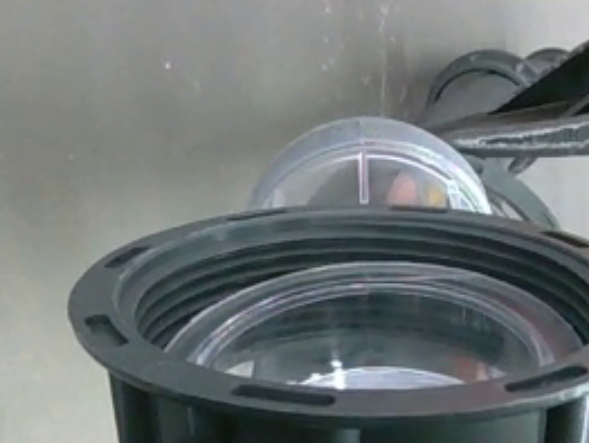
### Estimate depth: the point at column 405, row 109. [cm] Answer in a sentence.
From the viewpoint of this photo, the point at column 405, row 109 is 48.8 centimetres away.

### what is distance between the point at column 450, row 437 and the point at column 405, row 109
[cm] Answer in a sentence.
The 3D distance between the point at column 450, row 437 and the point at column 405, row 109 comes to 41.7 centimetres.

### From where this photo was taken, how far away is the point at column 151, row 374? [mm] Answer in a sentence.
The distance between the lens and the point at column 151, row 374 is 90 millimetres.

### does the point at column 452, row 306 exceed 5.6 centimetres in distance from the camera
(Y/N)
Y.

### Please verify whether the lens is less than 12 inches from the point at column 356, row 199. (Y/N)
Y.

